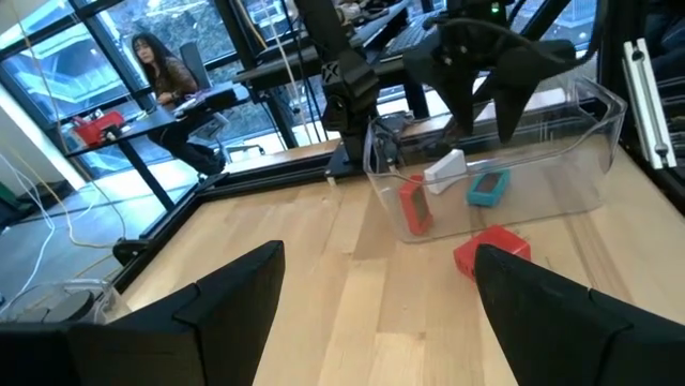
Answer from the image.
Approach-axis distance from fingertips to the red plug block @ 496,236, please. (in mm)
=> 213 millimeters
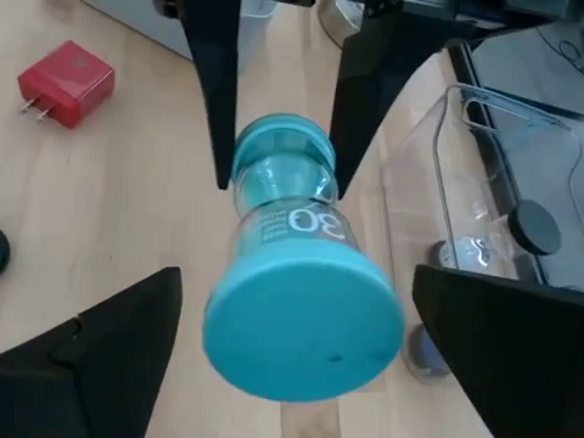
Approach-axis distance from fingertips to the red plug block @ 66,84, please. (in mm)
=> 218 millimeters
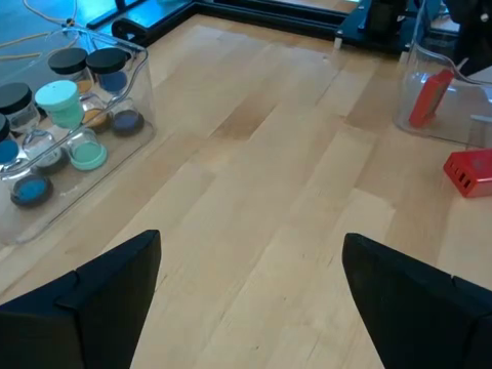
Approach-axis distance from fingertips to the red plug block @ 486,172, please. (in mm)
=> 221 millimeters
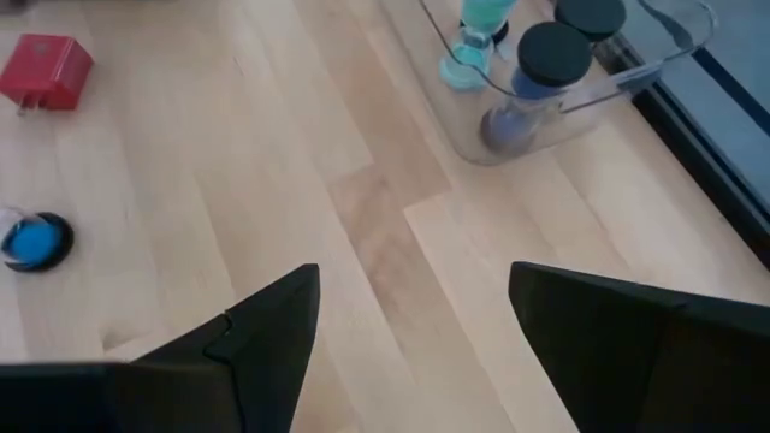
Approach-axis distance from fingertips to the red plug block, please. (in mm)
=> 241 millimeters
